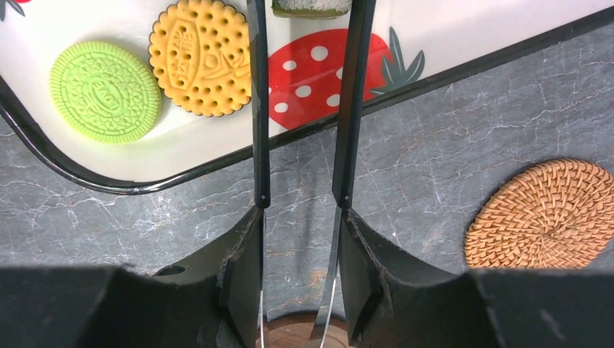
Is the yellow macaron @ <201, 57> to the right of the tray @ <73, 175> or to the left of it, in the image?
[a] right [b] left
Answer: [a]
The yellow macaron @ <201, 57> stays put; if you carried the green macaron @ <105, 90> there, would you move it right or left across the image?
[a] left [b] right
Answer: [b]
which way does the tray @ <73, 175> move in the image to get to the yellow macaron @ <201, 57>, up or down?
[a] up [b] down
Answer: [a]
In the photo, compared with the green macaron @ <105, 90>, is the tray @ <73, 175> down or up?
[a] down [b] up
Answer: [a]
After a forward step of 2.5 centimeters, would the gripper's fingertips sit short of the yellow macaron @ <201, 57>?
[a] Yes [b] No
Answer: [a]
